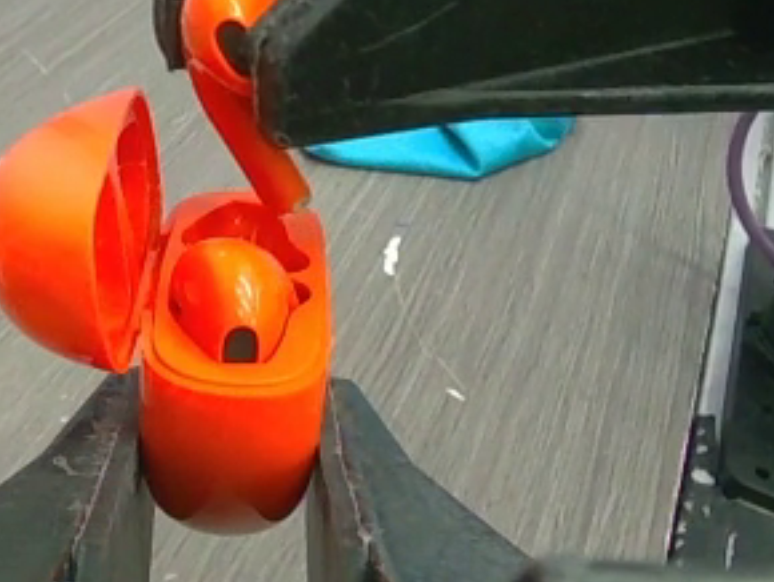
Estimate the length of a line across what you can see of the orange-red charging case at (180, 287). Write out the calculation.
Real size ≈ 4.5 cm
Opposite edges: (49, 123), (313, 455)
Apparent size = sqrt((313 - 49)^2 + (455 - 123)^2) = 424 px
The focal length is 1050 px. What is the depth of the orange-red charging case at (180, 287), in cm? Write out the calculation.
Depth = focal length * real size / apparent size = 1050 * 4.5 / 424 = 11.1 cm
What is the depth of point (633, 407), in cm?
45.4
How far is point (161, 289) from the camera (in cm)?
11.2
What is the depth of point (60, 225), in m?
0.104
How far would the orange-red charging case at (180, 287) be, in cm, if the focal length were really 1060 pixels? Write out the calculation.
Depth = focal length * real size / apparent size = 1060 * 4.5 / 424 = 11.2 cm
